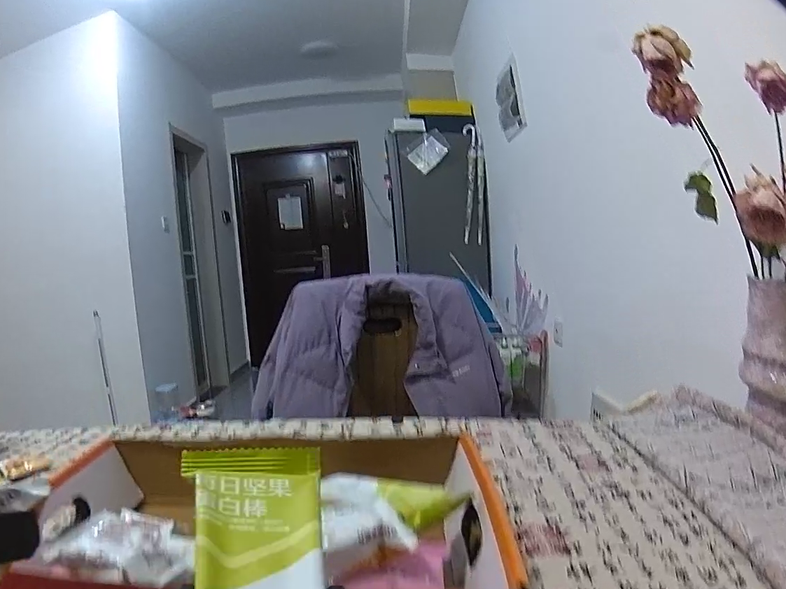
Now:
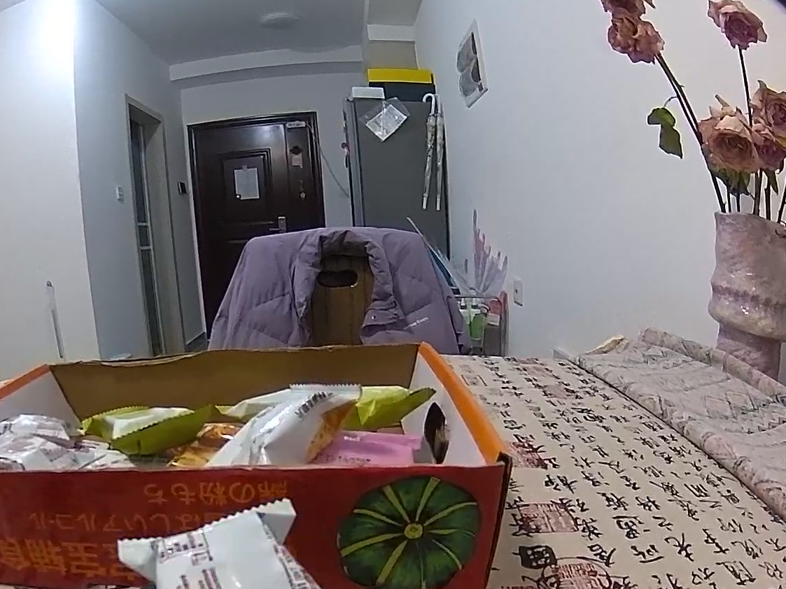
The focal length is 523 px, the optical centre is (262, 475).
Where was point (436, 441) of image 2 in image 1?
[471, 536]
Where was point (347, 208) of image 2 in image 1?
[390, 239]
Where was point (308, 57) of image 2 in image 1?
[349, 86]
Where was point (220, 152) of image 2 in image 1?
[263, 180]
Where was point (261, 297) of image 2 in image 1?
[308, 344]
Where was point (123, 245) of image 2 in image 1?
[169, 275]
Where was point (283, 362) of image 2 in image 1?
[332, 449]
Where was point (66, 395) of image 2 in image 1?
[130, 469]
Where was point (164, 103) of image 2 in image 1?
[208, 132]
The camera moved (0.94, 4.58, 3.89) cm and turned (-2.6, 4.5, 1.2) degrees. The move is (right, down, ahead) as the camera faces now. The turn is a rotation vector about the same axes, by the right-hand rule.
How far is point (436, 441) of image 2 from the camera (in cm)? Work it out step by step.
Match in image 1: (471, 536)
Lens distortion: too large to triangulate
Estimated depth ≈ 30.7 cm
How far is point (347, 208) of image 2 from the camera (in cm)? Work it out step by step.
Match in image 1: (390, 239)
Lens distortion: too large to triangulate
Estimated depth ≈ 424.1 cm
